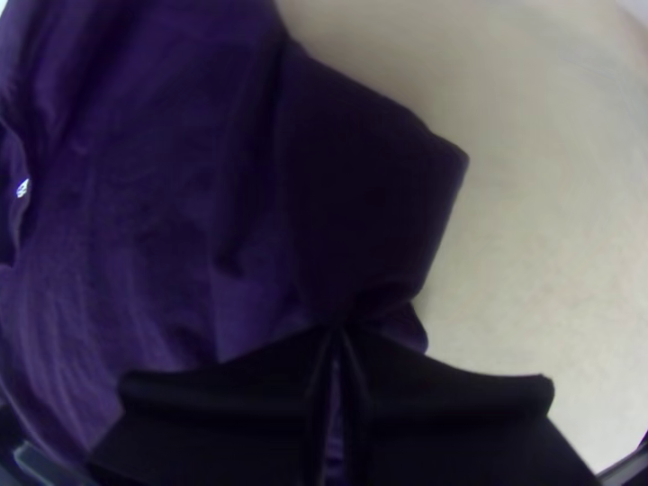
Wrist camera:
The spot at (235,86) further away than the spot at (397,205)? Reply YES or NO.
YES.
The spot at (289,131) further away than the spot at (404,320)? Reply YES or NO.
YES.
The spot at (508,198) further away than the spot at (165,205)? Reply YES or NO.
NO.
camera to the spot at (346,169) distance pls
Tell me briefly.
The spot at (346,169) is at a depth of 14.5 cm.
